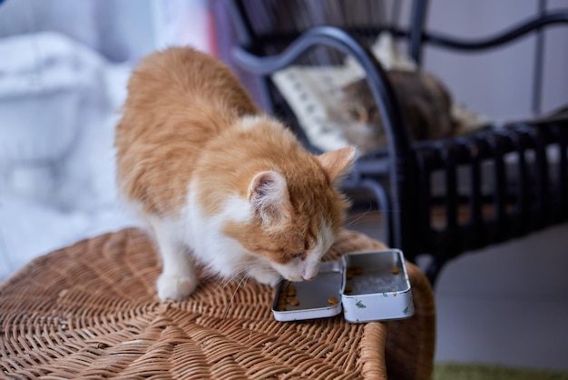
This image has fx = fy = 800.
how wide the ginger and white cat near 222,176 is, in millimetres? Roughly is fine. approximately 165 millimetres
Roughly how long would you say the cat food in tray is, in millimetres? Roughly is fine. approximately 134 millimetres
